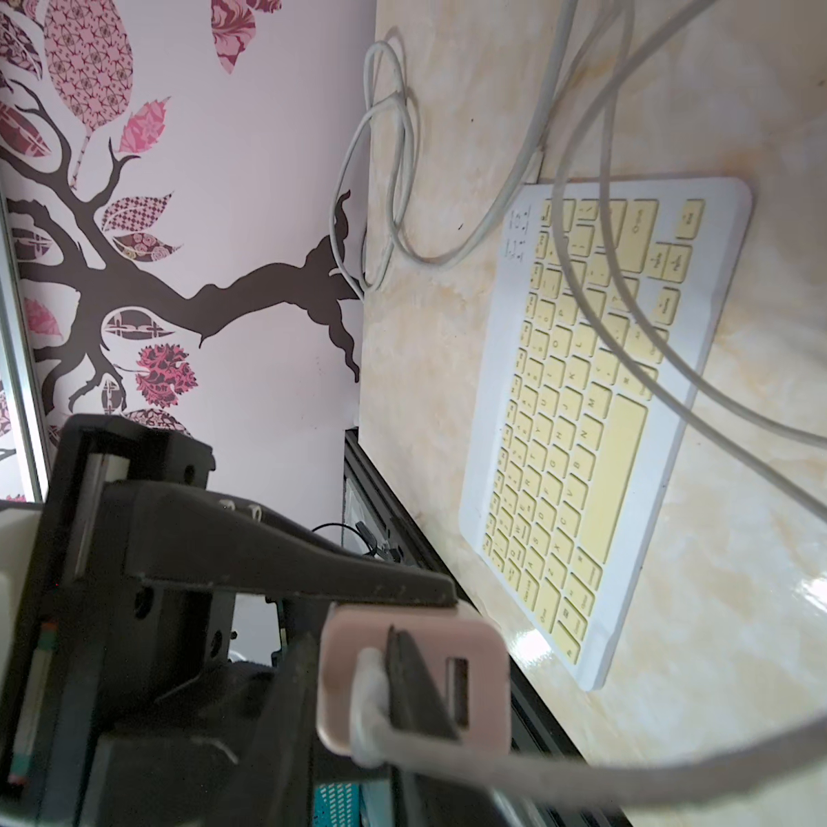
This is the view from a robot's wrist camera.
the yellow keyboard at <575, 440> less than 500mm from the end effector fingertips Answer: Yes.
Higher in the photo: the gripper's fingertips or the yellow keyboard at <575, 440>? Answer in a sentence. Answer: In the photo, the yellow keyboard at <575, 440> appears higher than the gripper's fingertips.
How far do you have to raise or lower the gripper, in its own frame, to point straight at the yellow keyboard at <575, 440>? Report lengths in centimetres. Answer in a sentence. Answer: The up/down move of the end effector in its own frame that lines it up with the yellow keyboard at <575, 440> is 4.7cm down.
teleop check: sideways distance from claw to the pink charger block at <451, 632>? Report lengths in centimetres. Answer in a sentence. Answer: The lateral shift required before the jaws line up with the pink charger block at <451, 632> is 2.3cm to the right.
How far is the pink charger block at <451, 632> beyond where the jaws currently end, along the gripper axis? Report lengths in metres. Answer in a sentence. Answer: Looking down the gripper's axis, the fingertips are behind the pink charger block at <451, 632> by 0.007m.
